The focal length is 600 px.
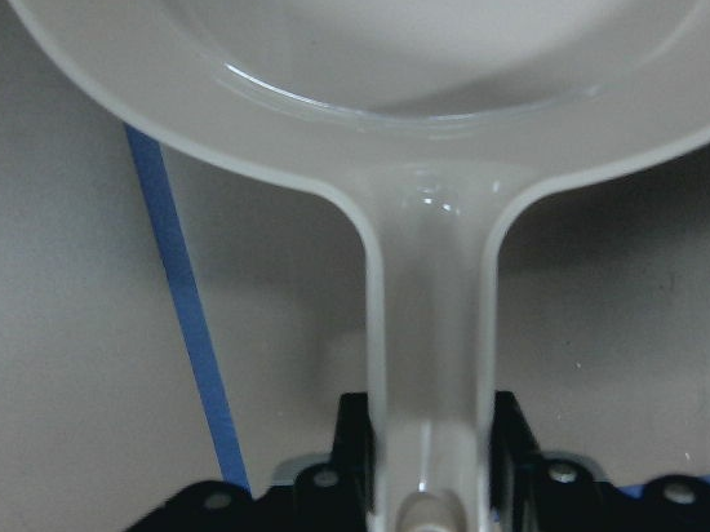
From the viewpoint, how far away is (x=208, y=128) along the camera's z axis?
0.525 ft

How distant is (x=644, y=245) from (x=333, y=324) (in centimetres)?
11.5

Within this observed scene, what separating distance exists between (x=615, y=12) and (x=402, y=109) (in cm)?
7.0

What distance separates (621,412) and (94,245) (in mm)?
205

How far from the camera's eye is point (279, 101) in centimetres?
19.2

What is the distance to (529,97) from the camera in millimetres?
188

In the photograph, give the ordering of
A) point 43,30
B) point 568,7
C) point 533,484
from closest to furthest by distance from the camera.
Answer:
1. point 533,484
2. point 43,30
3. point 568,7

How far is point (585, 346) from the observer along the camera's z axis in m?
0.22

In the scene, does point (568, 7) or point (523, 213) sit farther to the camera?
point (523, 213)

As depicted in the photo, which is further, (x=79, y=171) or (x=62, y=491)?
(x=62, y=491)

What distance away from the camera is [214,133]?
15.9cm

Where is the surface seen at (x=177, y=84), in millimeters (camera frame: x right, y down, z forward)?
(-49, -51, 172)

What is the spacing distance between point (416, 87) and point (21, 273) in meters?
0.15

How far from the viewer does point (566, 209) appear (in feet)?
0.68

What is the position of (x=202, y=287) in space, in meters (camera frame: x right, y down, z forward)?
(-0.054, 0.008, 0.218)

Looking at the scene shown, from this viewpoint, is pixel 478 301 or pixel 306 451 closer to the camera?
pixel 478 301

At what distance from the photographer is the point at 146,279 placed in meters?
0.22

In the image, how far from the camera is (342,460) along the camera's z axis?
0.389ft

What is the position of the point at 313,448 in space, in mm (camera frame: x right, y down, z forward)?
(-16, 72, 238)

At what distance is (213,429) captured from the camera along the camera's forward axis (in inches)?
9.30

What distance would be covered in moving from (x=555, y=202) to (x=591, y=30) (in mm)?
56

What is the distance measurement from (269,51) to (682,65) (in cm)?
12.1

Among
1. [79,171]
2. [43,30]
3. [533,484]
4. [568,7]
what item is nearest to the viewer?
[533,484]
